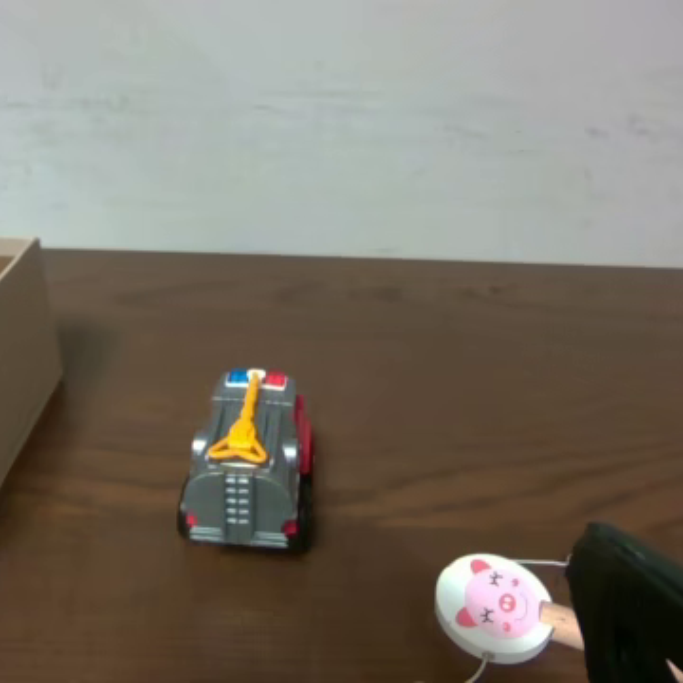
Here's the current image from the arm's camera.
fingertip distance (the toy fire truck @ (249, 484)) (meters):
0.19
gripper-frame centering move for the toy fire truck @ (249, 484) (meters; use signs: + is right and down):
[-0.01, 0.10]
